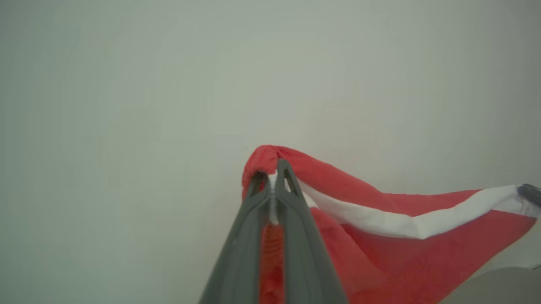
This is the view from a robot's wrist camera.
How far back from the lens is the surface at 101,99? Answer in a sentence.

Measured from the camera, the surface at 101,99 is 22.4 centimetres away.

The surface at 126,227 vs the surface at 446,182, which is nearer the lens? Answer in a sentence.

Of the surface at 126,227 and the surface at 446,182, the lower depth value goes to the surface at 126,227.

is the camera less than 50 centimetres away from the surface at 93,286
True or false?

true

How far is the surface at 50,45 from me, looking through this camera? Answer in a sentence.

Looking through the camera, the surface at 50,45 is about 19.6 centimetres away.

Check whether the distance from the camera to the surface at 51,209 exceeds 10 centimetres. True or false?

true

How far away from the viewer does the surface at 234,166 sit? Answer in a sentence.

Judging by eye, the surface at 234,166 is 29.4 centimetres from the camera.

